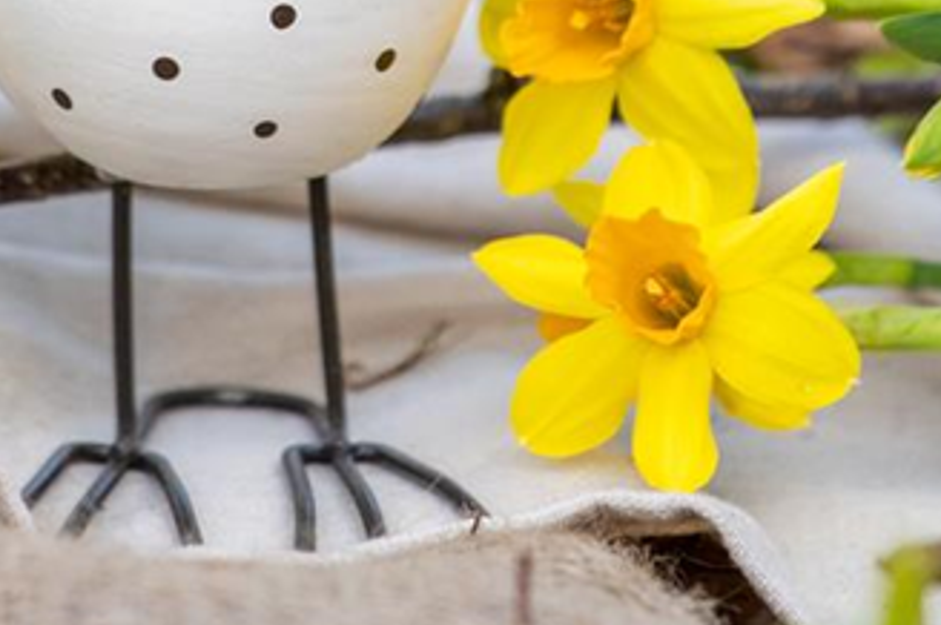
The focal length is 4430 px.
object length the black wire leg @ (130, 414) = 5.0 cm
sensor-to-black wire leg @ (130, 414) distance = 63.1 cm
